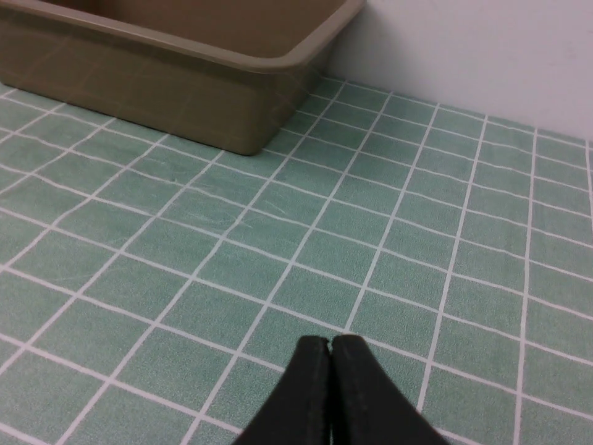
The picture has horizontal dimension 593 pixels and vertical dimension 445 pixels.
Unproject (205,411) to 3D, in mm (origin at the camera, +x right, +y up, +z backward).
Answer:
(-43, -89, -266)

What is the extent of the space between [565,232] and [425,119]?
0.583 feet

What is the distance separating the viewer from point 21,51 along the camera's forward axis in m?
0.451

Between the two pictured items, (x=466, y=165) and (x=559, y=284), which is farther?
(x=466, y=165)

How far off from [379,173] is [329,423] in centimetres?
36.6

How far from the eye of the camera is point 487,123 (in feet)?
1.764

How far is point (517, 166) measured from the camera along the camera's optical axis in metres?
0.481

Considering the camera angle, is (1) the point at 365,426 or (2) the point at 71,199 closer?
(1) the point at 365,426

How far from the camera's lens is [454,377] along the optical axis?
0.970 ft

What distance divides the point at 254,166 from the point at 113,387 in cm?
21.4

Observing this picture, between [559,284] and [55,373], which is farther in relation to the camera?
[559,284]

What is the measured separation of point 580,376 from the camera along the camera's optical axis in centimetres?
30.6

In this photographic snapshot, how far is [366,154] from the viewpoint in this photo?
1.549 ft

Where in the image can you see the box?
(152,87)

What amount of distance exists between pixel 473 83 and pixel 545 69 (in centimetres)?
6.4

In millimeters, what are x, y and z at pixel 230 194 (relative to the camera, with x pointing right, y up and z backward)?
(-47, 20, -405)

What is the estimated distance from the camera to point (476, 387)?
11.51 inches

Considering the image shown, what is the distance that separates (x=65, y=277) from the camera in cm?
32.3
